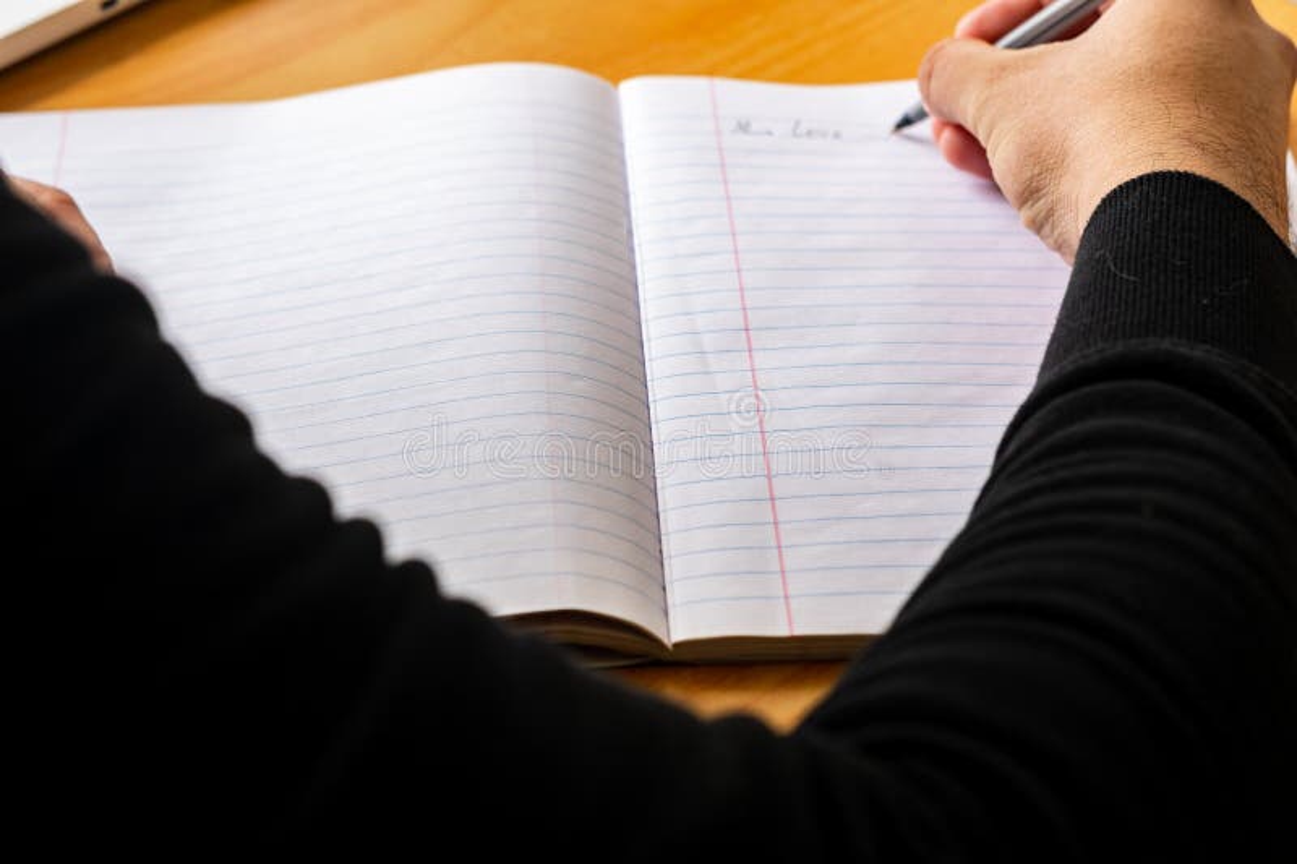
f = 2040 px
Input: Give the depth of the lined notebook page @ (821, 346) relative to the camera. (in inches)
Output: That's 22.0 in.
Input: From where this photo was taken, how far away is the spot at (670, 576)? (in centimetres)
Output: About 50.9 cm from the camera.
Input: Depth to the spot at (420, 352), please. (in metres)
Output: 0.552 m or so.
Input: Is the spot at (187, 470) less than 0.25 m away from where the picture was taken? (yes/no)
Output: No
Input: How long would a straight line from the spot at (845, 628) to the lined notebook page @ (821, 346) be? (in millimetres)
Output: The distance is about 94 mm.
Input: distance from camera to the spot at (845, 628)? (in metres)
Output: Its depth is about 0.499 m.
